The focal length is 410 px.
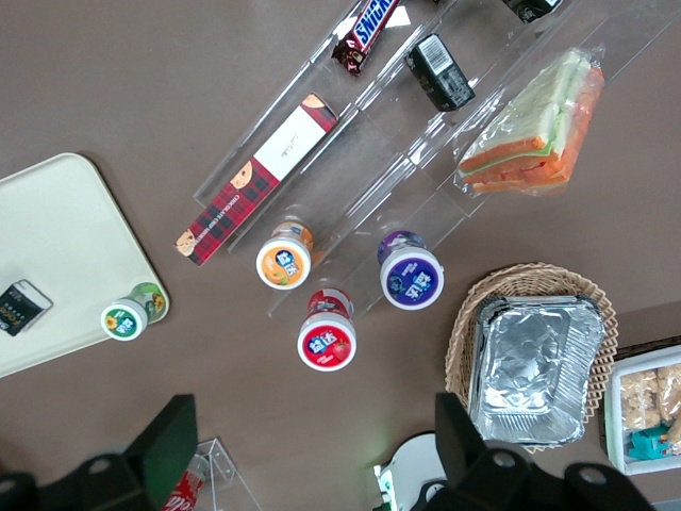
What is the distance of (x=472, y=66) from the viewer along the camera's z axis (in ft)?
1.658

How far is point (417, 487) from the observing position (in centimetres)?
62.4

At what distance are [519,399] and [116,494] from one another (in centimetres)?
63.1

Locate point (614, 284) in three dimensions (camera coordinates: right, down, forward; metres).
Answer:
(0.400, 0.043, 0.603)

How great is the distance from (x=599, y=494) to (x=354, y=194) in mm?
500

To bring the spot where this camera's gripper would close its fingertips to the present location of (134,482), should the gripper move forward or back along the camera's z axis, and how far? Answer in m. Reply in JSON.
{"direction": "back", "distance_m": 0.066}

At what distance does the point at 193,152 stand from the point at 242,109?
90 mm

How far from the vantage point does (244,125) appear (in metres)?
0.537

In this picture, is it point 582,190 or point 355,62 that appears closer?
point 355,62

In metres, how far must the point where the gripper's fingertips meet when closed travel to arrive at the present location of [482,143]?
0.291

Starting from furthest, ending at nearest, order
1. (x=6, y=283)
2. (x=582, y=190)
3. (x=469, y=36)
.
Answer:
(x=6, y=283)
(x=582, y=190)
(x=469, y=36)

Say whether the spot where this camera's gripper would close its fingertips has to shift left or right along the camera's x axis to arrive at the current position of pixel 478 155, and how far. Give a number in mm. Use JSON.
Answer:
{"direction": "right", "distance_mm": 127}

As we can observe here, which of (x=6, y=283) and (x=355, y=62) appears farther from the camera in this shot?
(x=6, y=283)

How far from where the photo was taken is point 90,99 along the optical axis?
20.84 inches

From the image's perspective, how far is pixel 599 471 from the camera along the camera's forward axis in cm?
8.9

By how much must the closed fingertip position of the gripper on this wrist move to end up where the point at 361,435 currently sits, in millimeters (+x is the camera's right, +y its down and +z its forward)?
(37, 255, 546)

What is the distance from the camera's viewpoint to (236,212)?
18.21 inches

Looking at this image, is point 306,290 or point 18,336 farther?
point 18,336

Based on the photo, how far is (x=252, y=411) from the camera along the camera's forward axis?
0.688m

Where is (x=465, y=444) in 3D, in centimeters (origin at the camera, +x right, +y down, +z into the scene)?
(3.1, 4.9, 10.5)

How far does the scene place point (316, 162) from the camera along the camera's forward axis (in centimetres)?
54.9

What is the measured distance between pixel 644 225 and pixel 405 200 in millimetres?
391

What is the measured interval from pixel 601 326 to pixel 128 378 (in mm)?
713

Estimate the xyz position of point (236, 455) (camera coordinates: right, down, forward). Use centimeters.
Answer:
(-19.1, 35.2, 72.0)

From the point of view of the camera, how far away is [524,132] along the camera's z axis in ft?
1.028

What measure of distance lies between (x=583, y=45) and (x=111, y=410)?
2.727 feet

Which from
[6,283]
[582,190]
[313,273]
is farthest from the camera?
[6,283]
